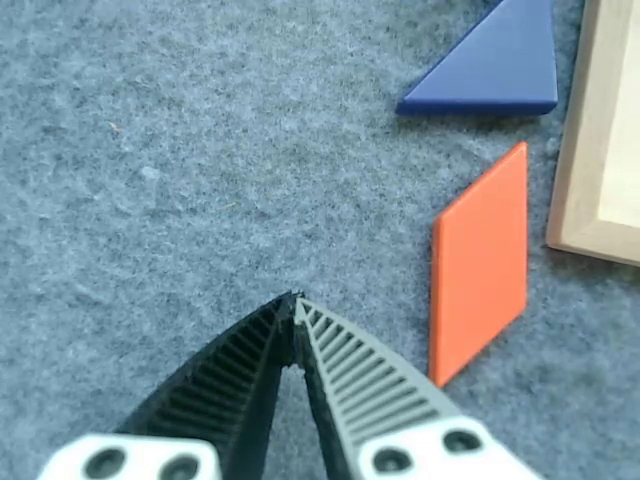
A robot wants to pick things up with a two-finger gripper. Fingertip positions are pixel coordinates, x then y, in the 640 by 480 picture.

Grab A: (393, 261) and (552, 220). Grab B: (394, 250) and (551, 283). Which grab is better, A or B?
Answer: B

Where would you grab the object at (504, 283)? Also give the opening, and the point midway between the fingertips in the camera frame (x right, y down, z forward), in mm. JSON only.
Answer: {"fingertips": [[392, 188], [559, 334]], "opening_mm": 64, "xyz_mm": [46, 6, 133]}

